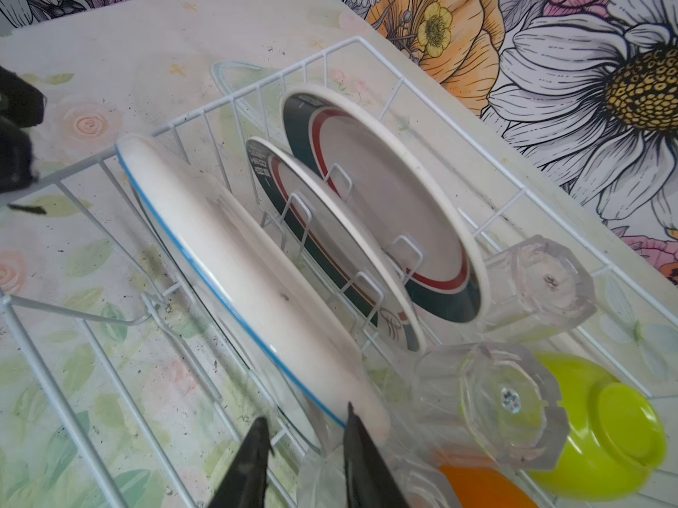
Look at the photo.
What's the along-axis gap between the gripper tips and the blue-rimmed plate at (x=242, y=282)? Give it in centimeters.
1.4 centimeters
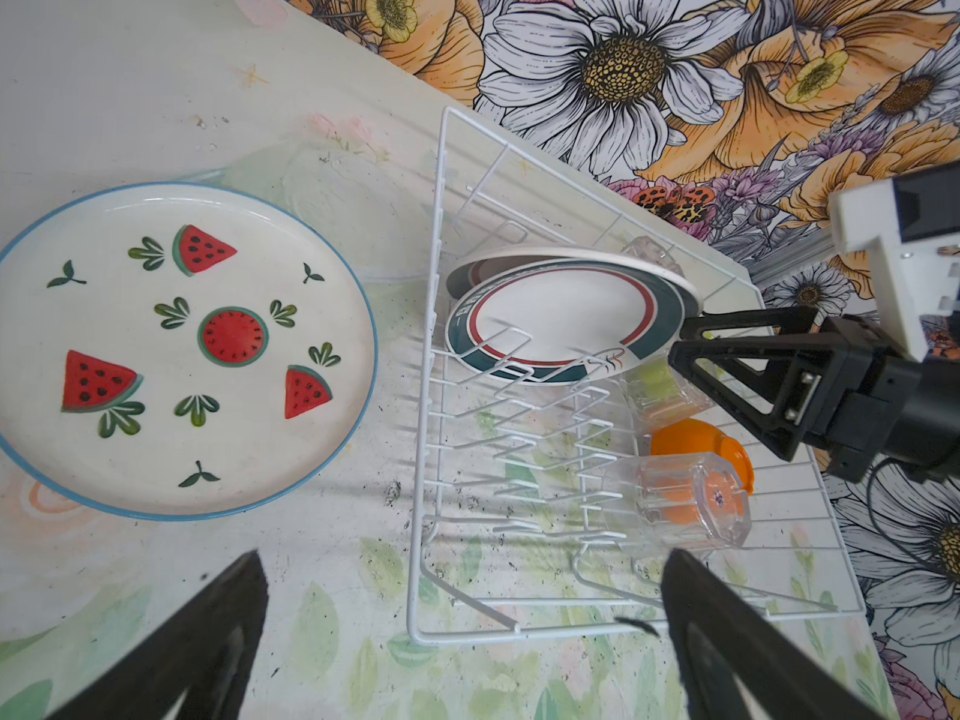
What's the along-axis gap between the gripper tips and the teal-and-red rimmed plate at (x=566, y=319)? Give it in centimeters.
22.7 centimeters
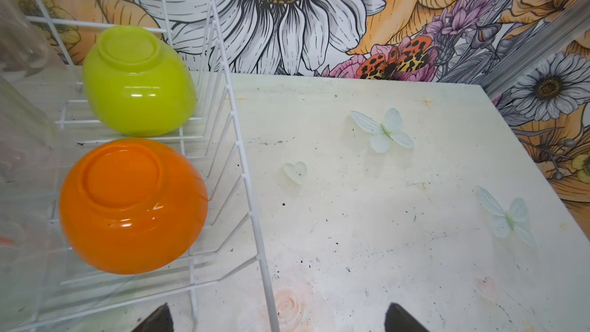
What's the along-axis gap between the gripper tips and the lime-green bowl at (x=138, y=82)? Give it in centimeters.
17.6 centimeters
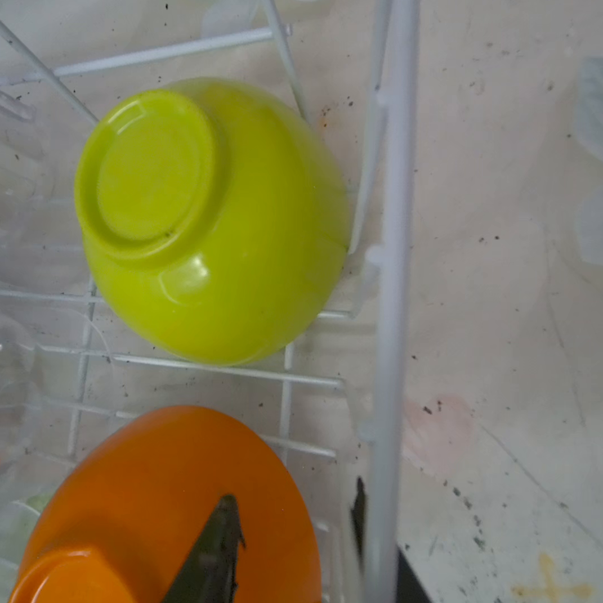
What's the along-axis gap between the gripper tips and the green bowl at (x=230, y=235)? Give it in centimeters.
4.4 centimeters
